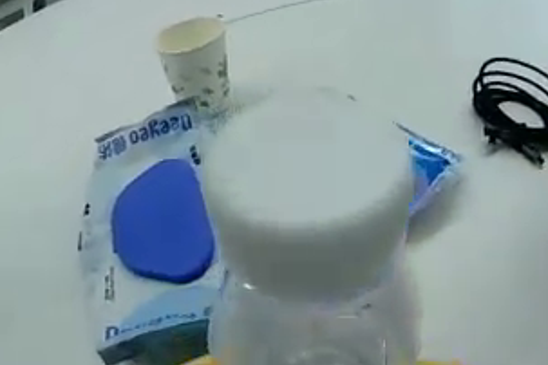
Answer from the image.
Query: How wide is the white cap at (310, 179) from the gripper's point of view? Measure in centimetres.
Result: 3.1 centimetres.
Query: What's the depth to the white paper cup at (192, 47)? Measure in centimetres.
Result: 28.1 centimetres.
Query: The white cap at (310, 179) is how far from the camera? Measure in centimetres.
Result: 5.6 centimetres.
Query: Quick check: how far is the white paper cup at (192, 47) from the white cap at (310, 179)? Measure in centimetres.
Result: 27.4 centimetres.
